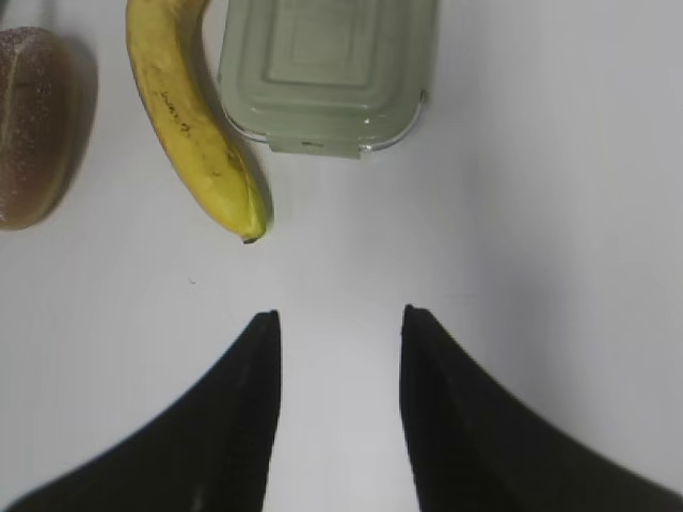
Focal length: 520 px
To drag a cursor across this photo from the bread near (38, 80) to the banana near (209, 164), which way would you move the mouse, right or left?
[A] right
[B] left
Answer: A
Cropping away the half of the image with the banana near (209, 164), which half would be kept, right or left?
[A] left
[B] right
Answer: B
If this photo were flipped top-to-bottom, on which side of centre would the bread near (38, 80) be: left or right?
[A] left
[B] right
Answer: A
